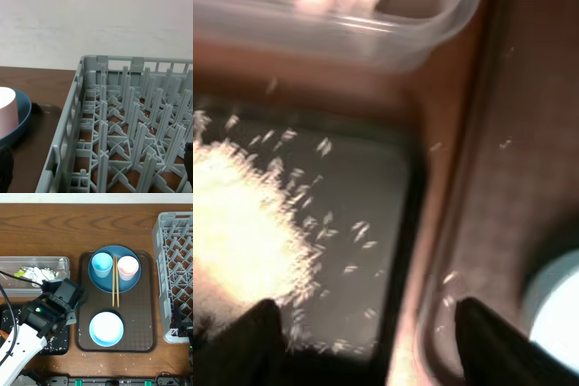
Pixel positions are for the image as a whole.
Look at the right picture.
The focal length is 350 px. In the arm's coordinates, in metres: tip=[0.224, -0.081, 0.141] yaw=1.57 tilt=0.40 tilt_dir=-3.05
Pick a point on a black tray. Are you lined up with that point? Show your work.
Black tray: at (353, 184)
Going straight down, the gripper lands at: (372, 229)
Error right in the picture ≈ -0.014 m
Error up in the picture ≈ 0.032 m
Picture right, in the arm's axes = (cos(yaw), sin(yaw)) = (cos(1.57), sin(1.57)) = (0.001, 1.000)
Picture up, in the arm's axes = (-sin(yaw), cos(yaw)) = (-1.000, 0.001)
Move = error right × picture right + error up × picture up = -0.014 × (0.001, 1.000) + 0.032 × (-1.000, 0.001) = (-0.032, -0.014) m
Target = tip + move = (0.224, -0.081) + (-0.032, -0.014) = (0.192, -0.095) m
Length of the move = √((-0.032)² + (-0.014)²) = 0.035 m
Lined up (within 0.02 m)? 0.035 ≥ 0.02, so no
